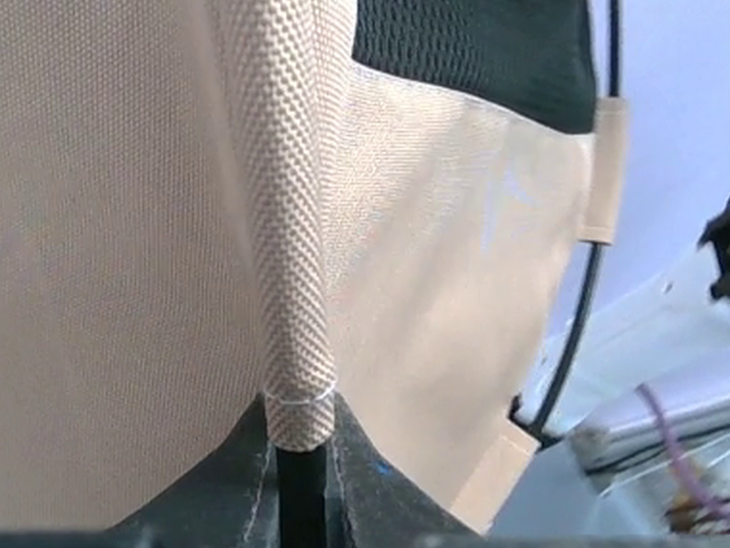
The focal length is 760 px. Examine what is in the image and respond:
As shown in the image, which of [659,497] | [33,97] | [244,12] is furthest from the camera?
[659,497]

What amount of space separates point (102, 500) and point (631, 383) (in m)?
0.49

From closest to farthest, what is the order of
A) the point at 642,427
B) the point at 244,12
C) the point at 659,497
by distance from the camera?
the point at 244,12 < the point at 642,427 < the point at 659,497

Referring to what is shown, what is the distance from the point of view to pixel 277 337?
0.324 feet

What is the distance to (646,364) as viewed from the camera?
55.9 cm

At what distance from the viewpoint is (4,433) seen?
6.29 inches

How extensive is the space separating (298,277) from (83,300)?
69 millimetres

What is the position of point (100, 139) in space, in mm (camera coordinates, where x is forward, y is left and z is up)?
(132, 47, 24)

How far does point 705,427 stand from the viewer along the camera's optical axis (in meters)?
0.91

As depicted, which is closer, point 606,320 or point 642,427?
point 606,320

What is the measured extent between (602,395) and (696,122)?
0.33 metres

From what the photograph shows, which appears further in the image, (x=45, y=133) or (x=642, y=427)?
(x=642, y=427)

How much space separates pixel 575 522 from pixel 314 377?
2.937 ft

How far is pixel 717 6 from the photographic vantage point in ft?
2.34

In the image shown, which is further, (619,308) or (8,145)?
(619,308)

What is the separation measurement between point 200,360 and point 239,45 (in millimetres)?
77

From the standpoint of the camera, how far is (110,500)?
16.1 cm

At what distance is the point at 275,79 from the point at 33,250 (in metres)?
0.08

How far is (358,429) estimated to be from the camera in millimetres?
114

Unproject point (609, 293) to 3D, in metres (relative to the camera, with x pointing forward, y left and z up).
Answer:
(0.910, -0.287, -0.024)

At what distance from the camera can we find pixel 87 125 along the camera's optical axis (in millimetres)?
132

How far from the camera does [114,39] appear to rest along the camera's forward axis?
0.12 meters

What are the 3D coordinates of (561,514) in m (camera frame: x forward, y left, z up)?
(0.894, -0.232, -0.284)
